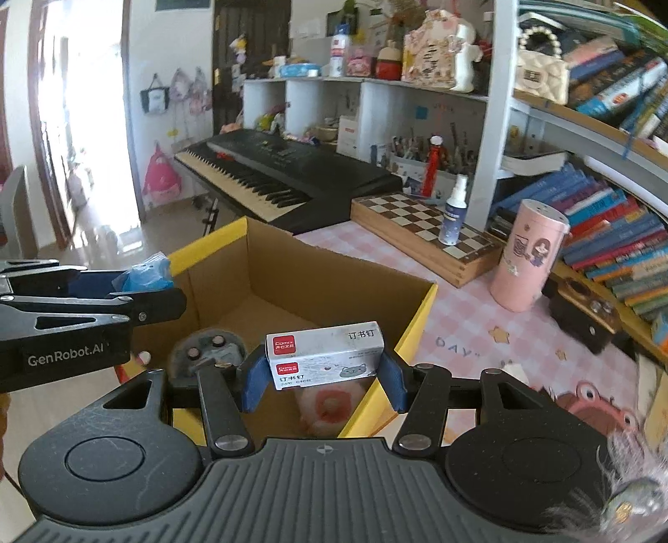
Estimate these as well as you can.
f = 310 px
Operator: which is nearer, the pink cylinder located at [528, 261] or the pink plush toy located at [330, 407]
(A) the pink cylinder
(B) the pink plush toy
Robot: B
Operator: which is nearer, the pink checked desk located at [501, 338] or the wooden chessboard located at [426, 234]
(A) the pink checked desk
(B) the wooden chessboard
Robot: A
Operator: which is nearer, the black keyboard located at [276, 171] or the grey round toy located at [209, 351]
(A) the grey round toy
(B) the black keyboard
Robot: A
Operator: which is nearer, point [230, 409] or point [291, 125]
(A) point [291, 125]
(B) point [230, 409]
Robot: B
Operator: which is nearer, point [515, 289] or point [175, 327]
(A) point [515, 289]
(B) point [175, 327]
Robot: B
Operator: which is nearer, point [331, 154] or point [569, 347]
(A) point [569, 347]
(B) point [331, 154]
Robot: A
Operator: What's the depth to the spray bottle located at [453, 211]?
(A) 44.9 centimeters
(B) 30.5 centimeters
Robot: A
